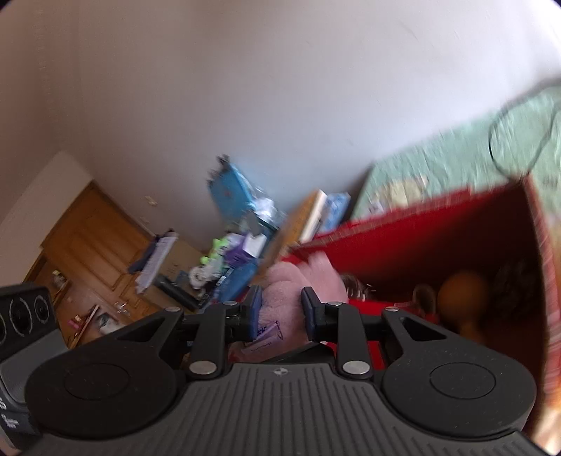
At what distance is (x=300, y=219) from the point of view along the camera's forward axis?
633 mm

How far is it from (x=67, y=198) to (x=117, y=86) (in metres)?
1.920

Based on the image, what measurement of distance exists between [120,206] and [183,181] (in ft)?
5.106

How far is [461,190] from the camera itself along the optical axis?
6.84 inches

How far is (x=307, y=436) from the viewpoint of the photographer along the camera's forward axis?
0.036 m

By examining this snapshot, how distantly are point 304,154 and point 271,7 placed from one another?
0.420 meters

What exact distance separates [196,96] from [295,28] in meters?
0.415

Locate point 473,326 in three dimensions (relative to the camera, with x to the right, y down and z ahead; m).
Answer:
(0.172, 0.089, 0.176)

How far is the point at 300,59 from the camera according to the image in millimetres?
502

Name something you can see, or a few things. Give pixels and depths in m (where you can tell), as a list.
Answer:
- pink plush bear [298, 281]
- red box [421, 225]: 0.212 m

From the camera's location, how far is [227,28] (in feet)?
1.620

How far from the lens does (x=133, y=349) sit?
5.7 centimetres

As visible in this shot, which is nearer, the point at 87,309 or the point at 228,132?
the point at 228,132

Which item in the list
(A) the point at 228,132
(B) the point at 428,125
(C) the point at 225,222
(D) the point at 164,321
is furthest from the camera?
(C) the point at 225,222

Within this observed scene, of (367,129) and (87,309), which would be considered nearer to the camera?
(367,129)

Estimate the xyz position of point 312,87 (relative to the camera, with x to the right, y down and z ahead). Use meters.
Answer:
(0.072, -0.329, 0.552)

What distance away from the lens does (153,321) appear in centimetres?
8.0

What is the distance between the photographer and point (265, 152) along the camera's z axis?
31.38 inches
